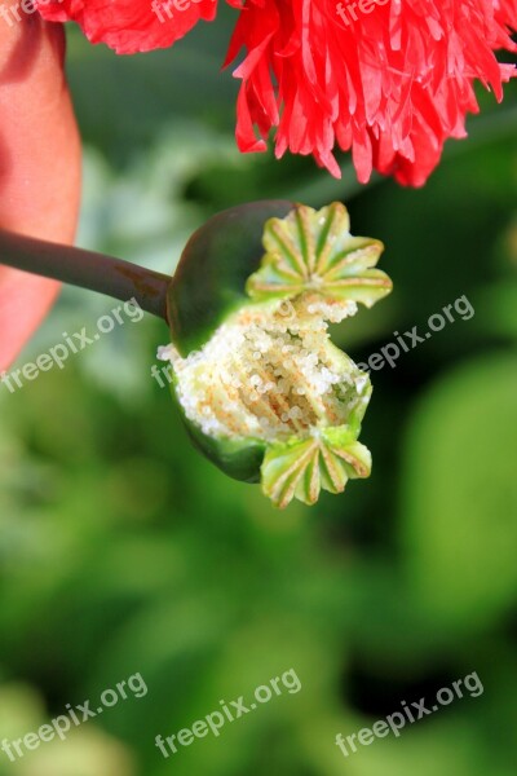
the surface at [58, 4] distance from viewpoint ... 28.8 cm
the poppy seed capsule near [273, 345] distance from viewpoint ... 27.0 cm
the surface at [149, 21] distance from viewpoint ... 29.1 cm
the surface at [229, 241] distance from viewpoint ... 26.1 cm
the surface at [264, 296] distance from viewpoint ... 25.4 cm
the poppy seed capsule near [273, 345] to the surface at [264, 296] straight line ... 1.8 cm
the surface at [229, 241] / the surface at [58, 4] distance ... 5.4 cm
